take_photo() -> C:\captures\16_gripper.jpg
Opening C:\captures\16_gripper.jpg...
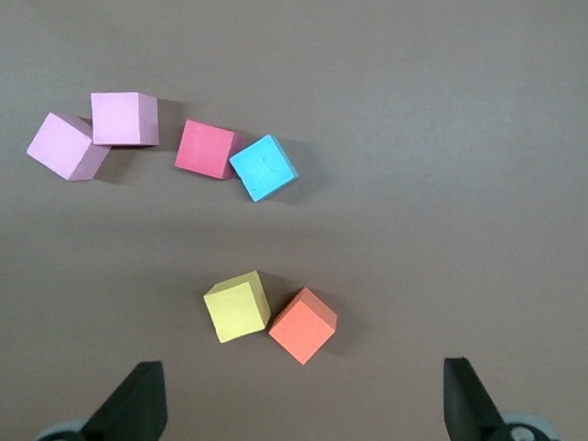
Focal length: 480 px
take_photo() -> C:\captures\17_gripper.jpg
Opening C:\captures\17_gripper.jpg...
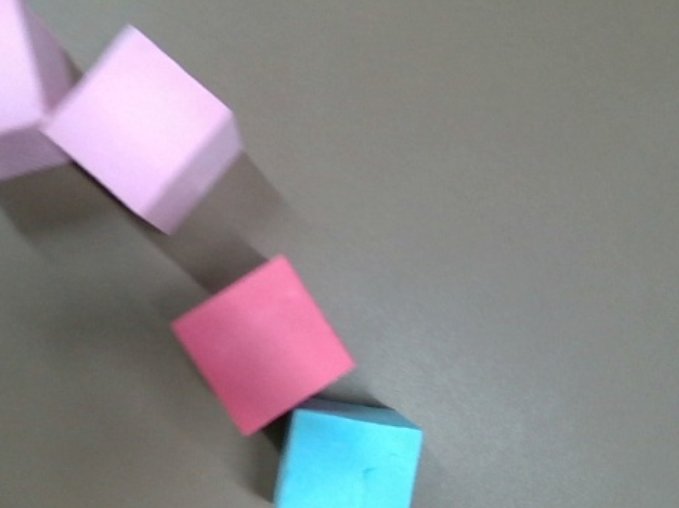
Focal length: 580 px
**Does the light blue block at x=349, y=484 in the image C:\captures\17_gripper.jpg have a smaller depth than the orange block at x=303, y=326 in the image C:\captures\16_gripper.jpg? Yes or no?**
Yes.

